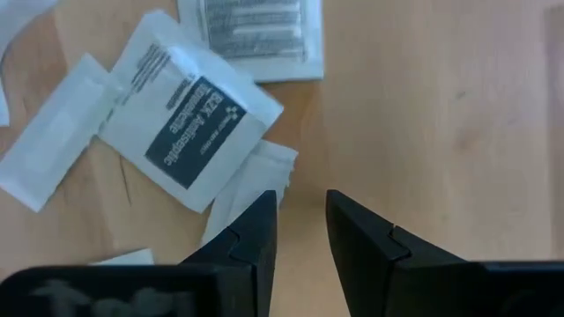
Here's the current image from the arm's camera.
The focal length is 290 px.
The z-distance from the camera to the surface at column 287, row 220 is 11.2cm.
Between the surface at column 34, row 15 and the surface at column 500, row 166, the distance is 18.1cm.
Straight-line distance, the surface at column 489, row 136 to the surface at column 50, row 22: 16.7cm.
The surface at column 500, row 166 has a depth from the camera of 11.2cm.
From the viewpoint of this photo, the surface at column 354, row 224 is 7.9cm away.
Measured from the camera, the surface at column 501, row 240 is 11.6cm away.
